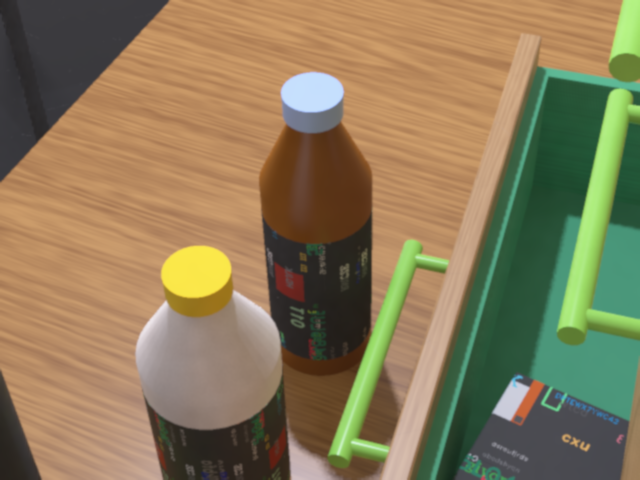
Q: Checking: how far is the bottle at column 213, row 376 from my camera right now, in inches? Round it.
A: 20 inches
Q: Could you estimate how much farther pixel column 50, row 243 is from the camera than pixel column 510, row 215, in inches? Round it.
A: 5 inches
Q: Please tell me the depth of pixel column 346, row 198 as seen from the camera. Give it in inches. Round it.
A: 23 inches
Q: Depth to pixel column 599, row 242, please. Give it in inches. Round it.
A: 18 inches
